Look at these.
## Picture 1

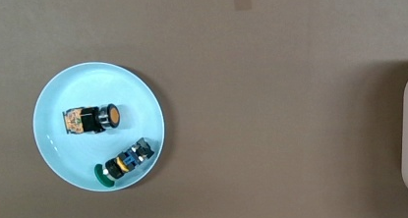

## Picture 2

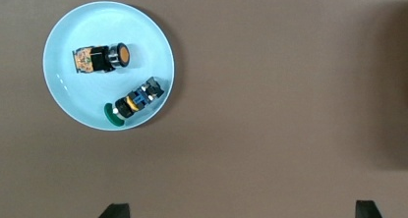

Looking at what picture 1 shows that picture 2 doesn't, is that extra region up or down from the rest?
Up
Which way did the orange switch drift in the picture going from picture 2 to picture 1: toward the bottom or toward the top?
Toward the bottom
